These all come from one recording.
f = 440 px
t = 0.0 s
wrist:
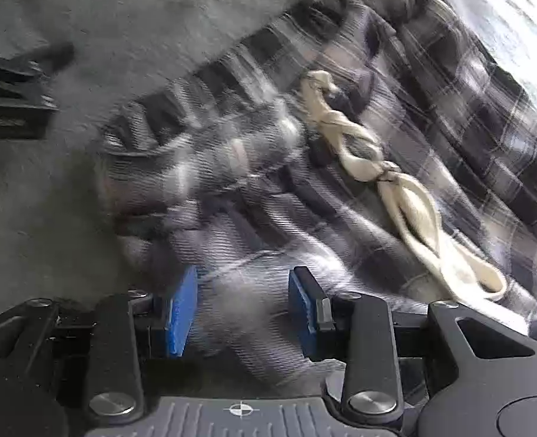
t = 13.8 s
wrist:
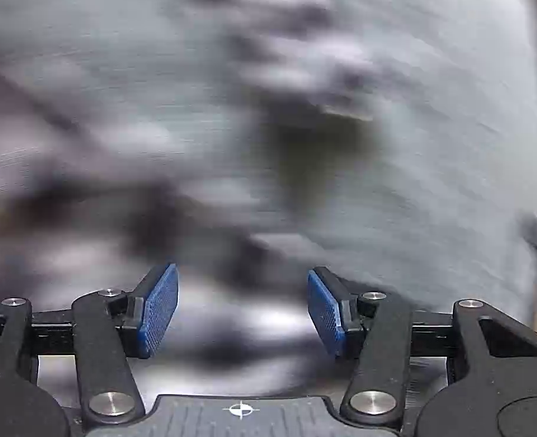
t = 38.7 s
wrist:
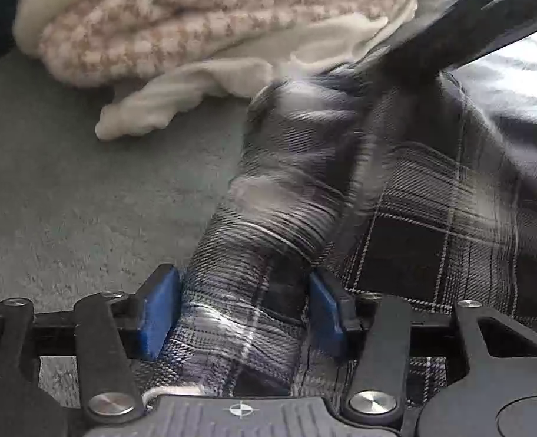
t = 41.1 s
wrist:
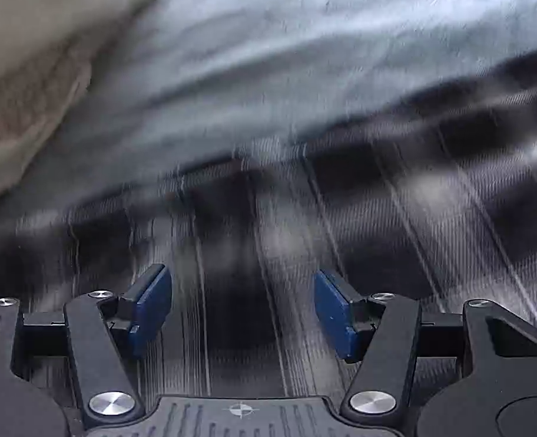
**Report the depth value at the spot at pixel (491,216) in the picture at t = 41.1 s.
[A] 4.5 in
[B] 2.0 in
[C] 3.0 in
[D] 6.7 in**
D

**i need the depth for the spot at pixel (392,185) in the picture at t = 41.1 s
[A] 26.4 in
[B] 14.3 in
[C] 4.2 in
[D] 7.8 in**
D

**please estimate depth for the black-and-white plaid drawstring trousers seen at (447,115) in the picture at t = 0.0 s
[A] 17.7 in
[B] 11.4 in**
B

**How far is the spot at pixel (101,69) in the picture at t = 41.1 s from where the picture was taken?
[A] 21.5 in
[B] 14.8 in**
B

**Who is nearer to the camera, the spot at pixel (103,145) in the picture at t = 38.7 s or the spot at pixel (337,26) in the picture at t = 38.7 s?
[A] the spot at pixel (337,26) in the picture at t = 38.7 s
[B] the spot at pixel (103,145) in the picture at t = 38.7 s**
B

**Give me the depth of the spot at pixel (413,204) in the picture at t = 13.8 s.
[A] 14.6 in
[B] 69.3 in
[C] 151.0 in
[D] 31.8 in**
A

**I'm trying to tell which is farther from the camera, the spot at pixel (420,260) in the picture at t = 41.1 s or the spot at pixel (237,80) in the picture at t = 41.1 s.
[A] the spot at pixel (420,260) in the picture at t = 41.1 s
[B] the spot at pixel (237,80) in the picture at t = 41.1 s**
B

